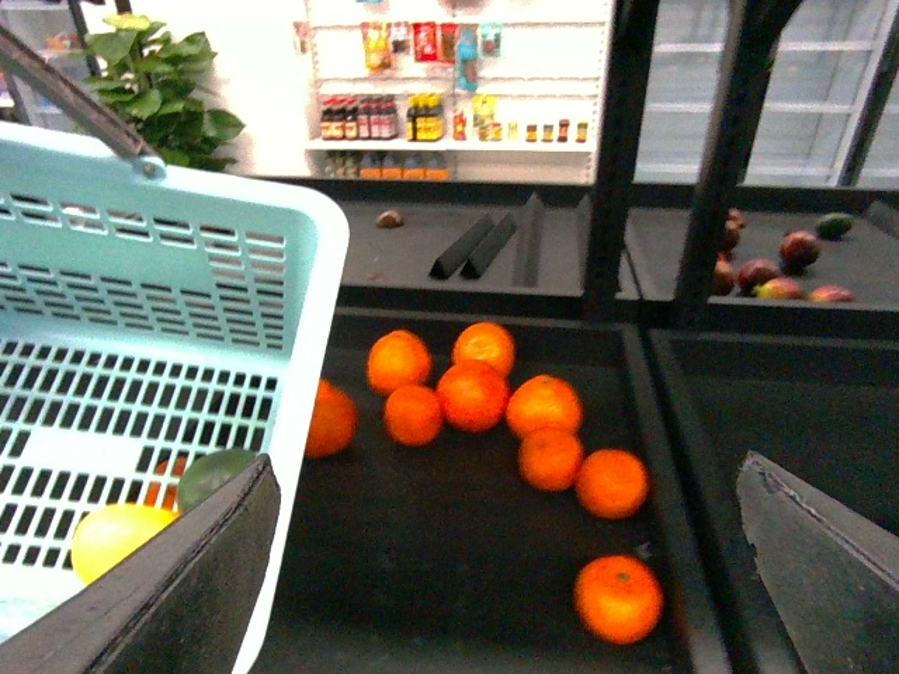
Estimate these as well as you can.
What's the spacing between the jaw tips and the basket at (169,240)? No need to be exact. 38 centimeters
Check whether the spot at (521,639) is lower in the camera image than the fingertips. yes
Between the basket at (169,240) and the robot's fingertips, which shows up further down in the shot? the robot's fingertips
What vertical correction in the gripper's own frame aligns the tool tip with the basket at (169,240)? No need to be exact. 7 centimeters down
